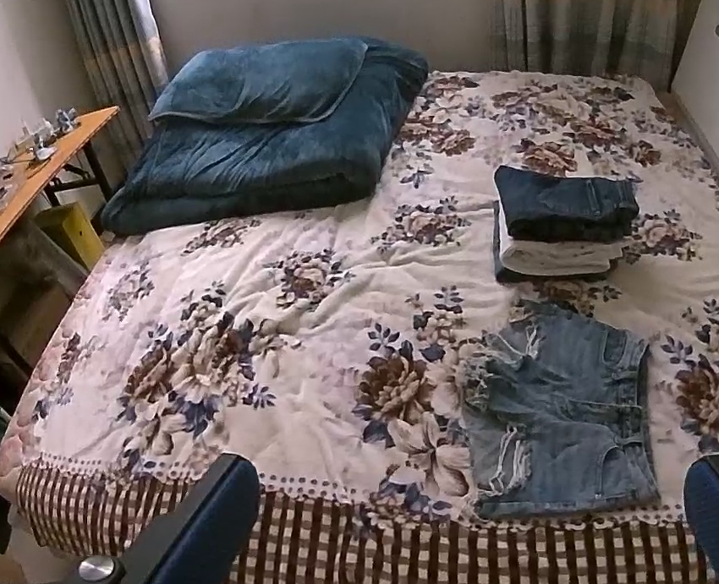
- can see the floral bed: yes
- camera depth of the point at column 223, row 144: 1510 mm
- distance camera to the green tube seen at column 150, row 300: no green tube in view
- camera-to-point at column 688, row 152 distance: 1309 mm
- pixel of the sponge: sponge not found
